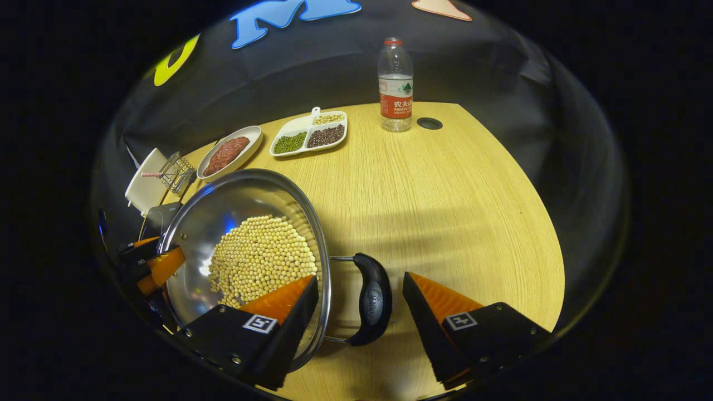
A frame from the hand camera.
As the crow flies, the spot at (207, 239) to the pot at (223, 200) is seventy-nine millimetres.
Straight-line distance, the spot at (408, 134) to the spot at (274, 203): two hundred seventy millimetres.
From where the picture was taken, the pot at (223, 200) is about two hundred twelve millimetres away.
